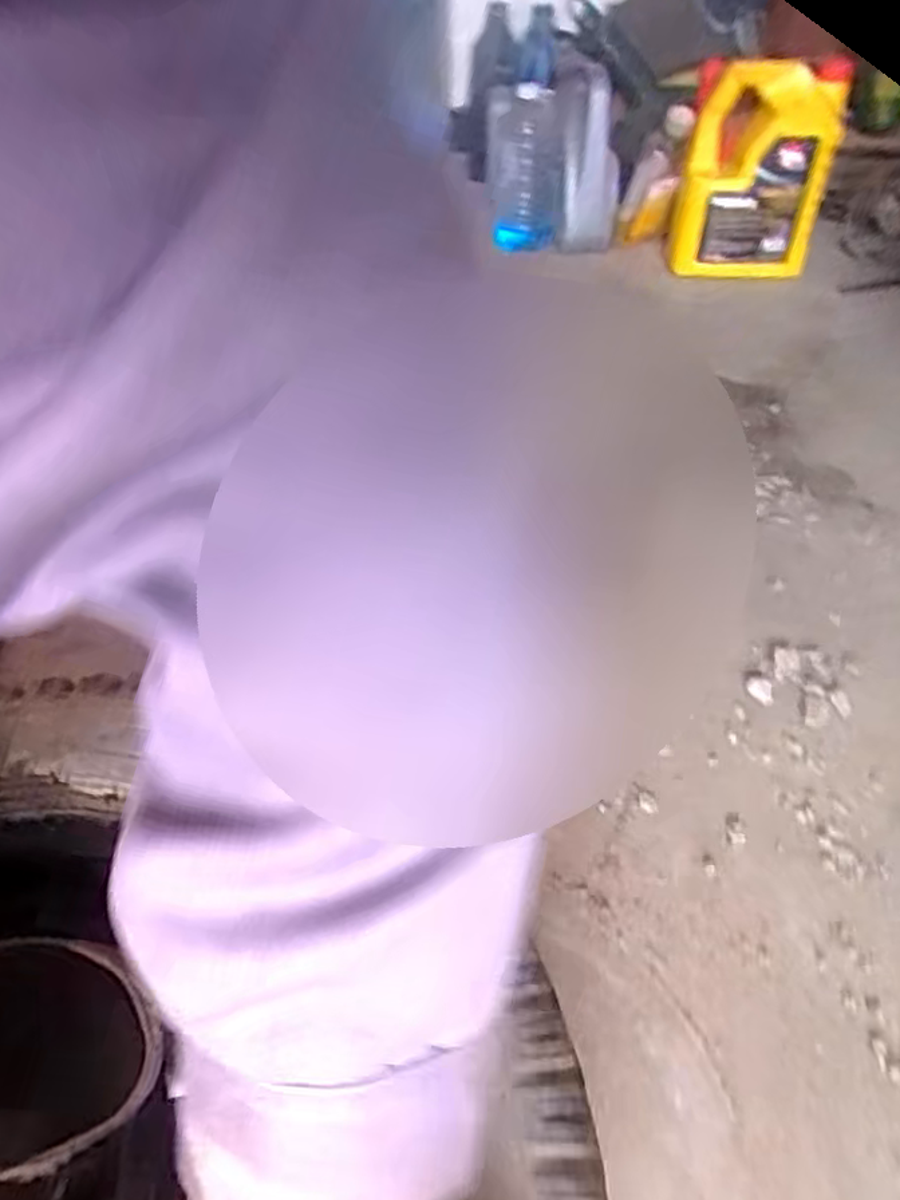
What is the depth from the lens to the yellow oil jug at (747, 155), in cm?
123.6
